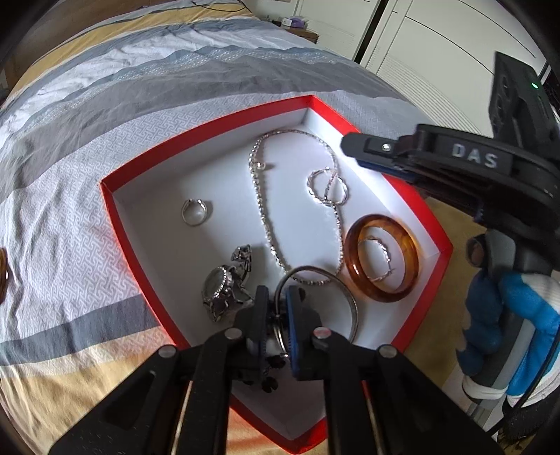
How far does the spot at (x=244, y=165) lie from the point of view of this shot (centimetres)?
17.0 cm
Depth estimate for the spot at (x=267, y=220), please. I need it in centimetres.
15.6 cm
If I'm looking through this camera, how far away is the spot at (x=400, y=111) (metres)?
0.300 m
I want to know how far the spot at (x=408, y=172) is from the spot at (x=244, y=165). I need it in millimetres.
127 mm
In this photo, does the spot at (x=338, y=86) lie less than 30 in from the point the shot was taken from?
yes
